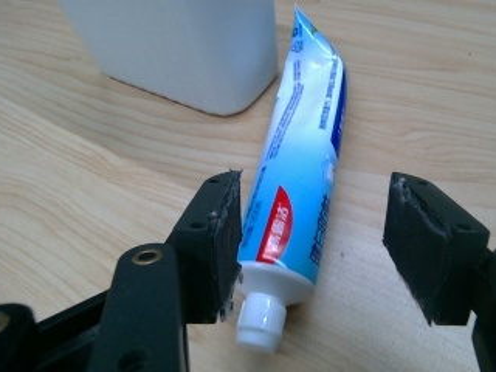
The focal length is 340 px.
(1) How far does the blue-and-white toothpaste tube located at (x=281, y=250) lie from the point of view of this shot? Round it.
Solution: 0.13 m or so.
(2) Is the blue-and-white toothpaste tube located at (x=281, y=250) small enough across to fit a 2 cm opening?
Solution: no
